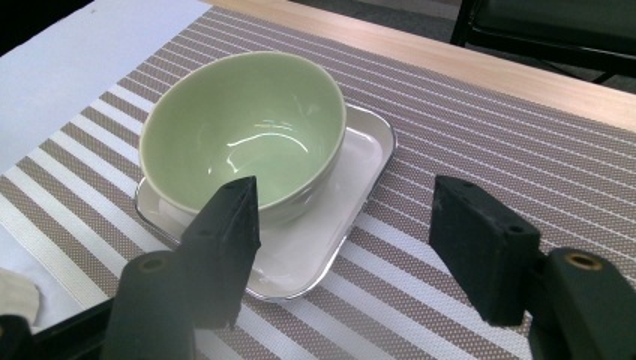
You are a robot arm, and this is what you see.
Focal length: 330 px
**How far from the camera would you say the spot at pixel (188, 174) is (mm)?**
214 millimetres.

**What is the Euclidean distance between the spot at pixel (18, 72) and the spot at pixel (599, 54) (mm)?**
965 millimetres.

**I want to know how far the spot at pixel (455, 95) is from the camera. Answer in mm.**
270 millimetres.

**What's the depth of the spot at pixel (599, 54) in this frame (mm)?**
661 millimetres.

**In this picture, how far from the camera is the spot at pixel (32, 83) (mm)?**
346 millimetres.

